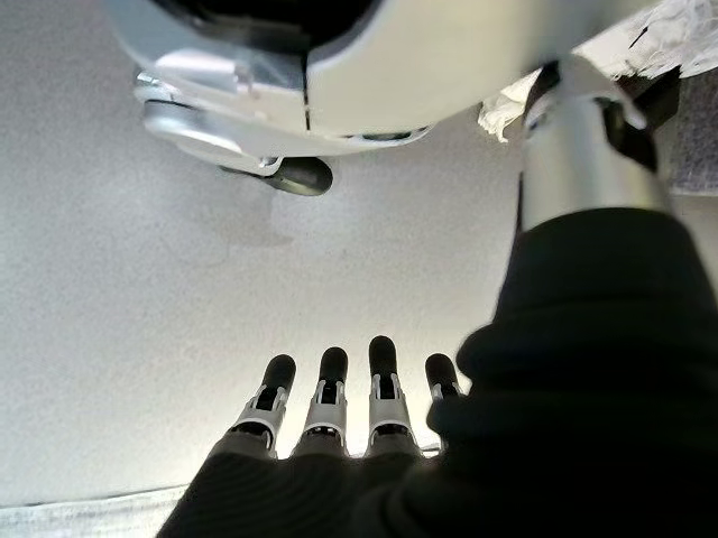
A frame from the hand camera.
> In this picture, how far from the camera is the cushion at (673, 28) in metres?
0.351 m
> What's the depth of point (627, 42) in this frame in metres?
0.392 m
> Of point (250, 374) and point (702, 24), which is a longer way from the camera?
point (250, 374)
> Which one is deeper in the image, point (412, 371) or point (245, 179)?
point (412, 371)
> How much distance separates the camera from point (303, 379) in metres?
0.629 m
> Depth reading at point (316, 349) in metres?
0.626 m
